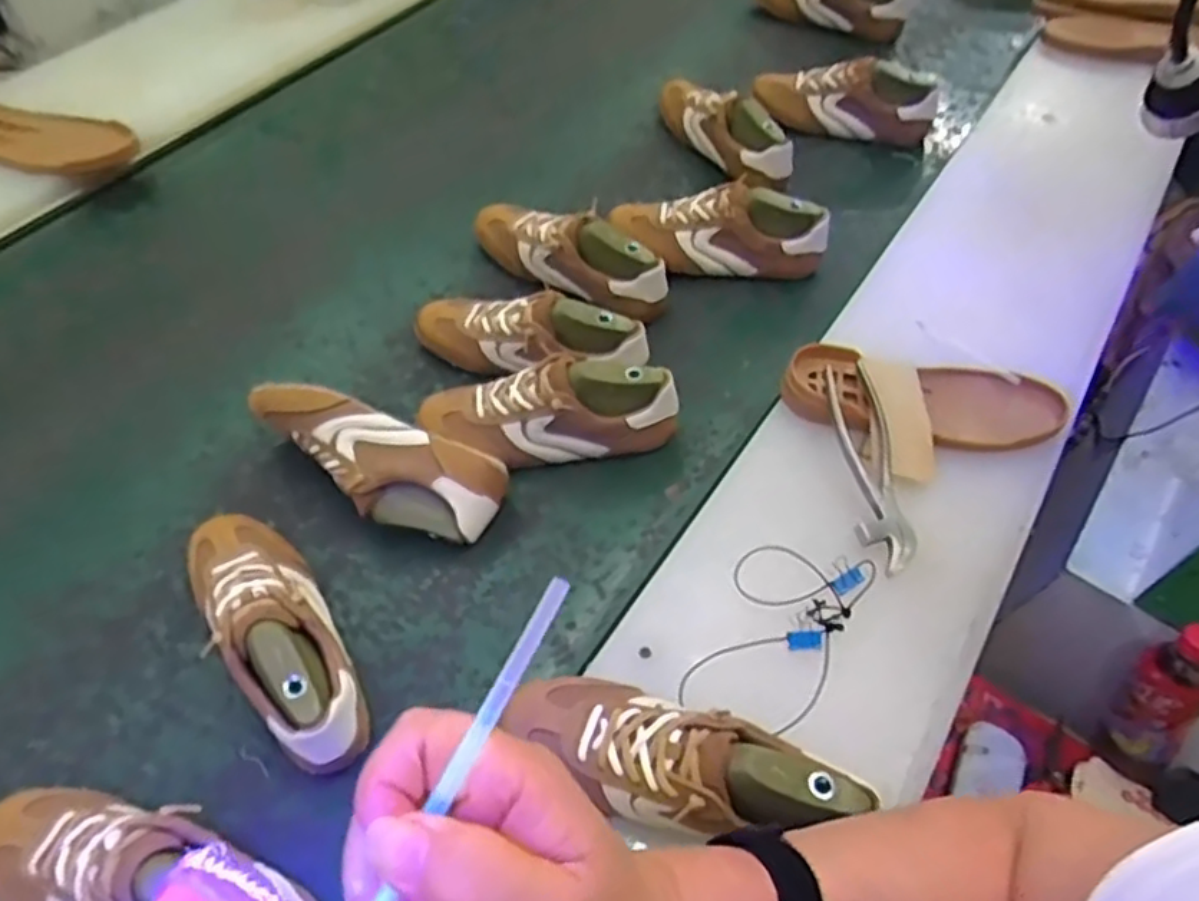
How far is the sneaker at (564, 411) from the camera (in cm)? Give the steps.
Edges: (420, 426), (678, 393)
Actual span parallel to the image plane ≈ 25.3 cm
Span in pixels = √((678 − 420)² + (426 − 393)²) = 260 px
Focal length ≈ 810 px
Depth = focal length × actual span / span in pixels = 810 × 25.3 / 260 = 78.8 cm
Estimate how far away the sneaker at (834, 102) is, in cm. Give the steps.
Edges: (753, 82), (937, 109)
Actual span parallel to the image plane ≈ 26.4 cm
Span in pixels = √((937 − 753)² + (109 − 82)²) = 186 px
Depth = focal length × actual span / span in pixels = 810 × 26.4 / 186 = 115.0 cm
